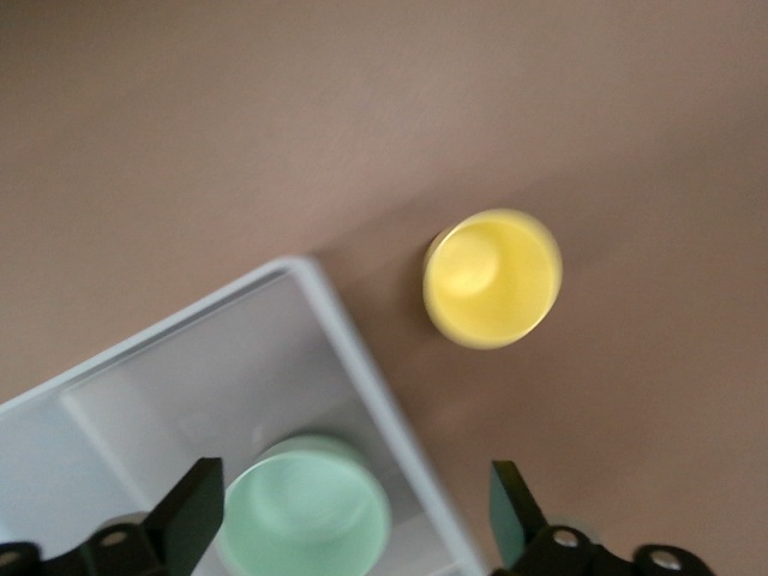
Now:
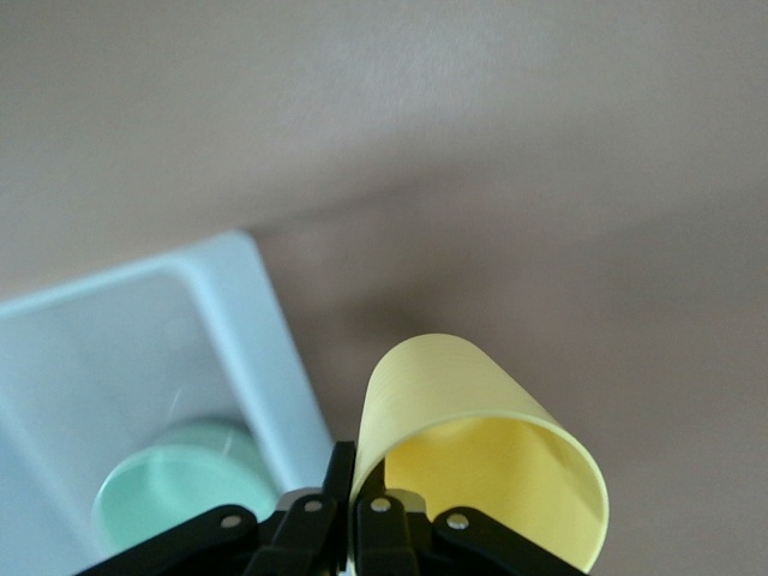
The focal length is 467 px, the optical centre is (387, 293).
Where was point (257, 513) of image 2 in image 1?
[356, 517]
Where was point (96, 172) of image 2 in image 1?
[179, 228]
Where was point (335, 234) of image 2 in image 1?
[385, 240]
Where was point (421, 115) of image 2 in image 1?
[437, 128]
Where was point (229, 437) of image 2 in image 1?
[322, 443]
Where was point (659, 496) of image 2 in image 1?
[716, 421]
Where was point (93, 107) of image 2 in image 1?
[172, 175]
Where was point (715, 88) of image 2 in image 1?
[662, 61]
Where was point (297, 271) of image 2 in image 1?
[358, 279]
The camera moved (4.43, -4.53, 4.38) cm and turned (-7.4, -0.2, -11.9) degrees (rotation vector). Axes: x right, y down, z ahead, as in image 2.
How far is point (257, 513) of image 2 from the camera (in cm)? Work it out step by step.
Match in image 1: (356, 517)
Lens distortion: small
Without the rotation = (356, 517) rotated by (7.4, 0.2, 11.9) degrees = (322, 437)
Parallax in y = 437 − 513 = -76 px
Pixels from centre = 437 − 293 = 144 px
Depth = (focal length × move down − pixels from centre × move ahead) ÷ parallax = (467 × (-4.53) − 144 × 4.38) ÷ (-76) = (-2115.51 − 630.72) ÷ (-76) = -2746.23 ÷ (-76) = 36.1 cm
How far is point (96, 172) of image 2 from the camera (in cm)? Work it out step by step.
Match in image 1: (179, 228)
Lens distortion: small
Without the rotation = (179, 228) rotated by (7.4, 0.2, 11.9) degrees = (199, 122)
Parallax in x = 199 − 96 = 103 px
Pixels from centre = 199 − 387 = -188 px
Depth = (focal length × move right − pixels from centre × move ahead) ÷ parallax = (467 × 4.43 − (-188) × 4.38) ÷ 103 = (2068.81 − (-823.44)) ÷ 103 = 2892.25 ÷ 103 = 28.1 cm
